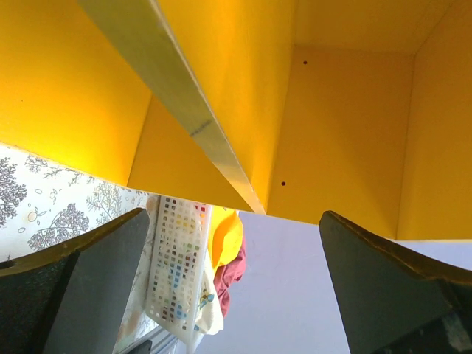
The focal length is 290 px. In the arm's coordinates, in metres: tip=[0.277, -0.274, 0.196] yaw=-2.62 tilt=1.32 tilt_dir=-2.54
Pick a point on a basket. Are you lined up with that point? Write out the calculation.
Basket: pixel (182, 228)
Spot straight below the gripper: left of the image
Offset right in the image ≈ 0.151 m
Offset up in the image ≈ -0.269 m
Image right, in the arm's axes = (cos(yaw), sin(yaw)) = (cos(-2.62), sin(-2.62)) = (-0.867, -0.498)
Image up, in the arm's axes = (-sin(yaw), cos(yaw)) = (0.498, -0.867)
Move = offset right × image right + offset up × image up = 0.151 × (-0.867, -0.498) + (-0.269) × (0.498, -0.867) = (-0.265, 0.158) m
Target = tip + move = (0.277, -0.274) + (-0.265, 0.158) = (0.012, -0.116) m
Distance to move = √((-0.265)² + 0.158²) = 0.309 m
Lined up (within 0.02 m)? 0.309 ≥ 0.02, so no
